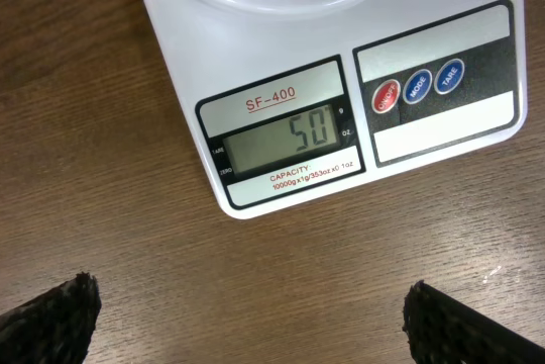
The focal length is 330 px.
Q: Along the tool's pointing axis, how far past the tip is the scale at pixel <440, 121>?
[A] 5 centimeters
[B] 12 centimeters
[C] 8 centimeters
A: C
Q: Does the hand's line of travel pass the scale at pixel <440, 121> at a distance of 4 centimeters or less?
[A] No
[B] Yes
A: A
